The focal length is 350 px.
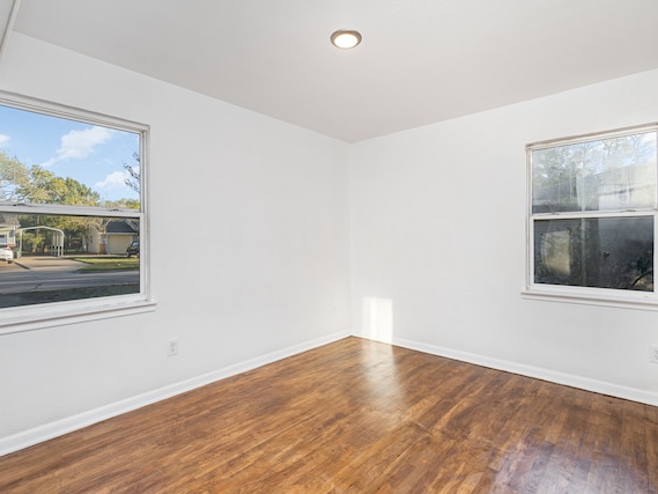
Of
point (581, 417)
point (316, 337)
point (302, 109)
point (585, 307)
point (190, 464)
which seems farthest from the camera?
point (316, 337)

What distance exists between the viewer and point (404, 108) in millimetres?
3424

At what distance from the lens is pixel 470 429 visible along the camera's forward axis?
7.72ft

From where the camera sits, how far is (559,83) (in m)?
2.86

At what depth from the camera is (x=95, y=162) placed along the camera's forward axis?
8.65 feet

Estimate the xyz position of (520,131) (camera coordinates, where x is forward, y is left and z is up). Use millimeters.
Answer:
(3272, -1804, 1088)

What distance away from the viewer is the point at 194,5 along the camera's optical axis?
1.92m

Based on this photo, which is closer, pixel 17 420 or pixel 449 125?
pixel 17 420

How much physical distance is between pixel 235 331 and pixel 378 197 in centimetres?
231

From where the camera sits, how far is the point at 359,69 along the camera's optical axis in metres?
2.65

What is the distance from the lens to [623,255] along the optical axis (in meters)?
2.84

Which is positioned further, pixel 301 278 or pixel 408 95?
pixel 301 278

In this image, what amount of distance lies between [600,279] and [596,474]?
1685 mm

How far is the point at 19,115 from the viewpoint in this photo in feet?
7.60

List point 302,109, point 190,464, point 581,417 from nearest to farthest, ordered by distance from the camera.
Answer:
point 190,464 → point 581,417 → point 302,109

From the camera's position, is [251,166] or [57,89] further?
[251,166]

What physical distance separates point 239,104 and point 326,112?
0.85m

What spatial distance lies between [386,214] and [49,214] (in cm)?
323

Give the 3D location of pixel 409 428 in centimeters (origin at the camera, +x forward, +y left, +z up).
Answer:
(238, -55, -123)

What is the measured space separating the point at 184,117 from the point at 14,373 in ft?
7.09

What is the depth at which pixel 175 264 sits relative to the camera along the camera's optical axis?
117 inches

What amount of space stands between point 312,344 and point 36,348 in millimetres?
2547

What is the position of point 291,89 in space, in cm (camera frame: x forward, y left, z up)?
(302, 32, 135)
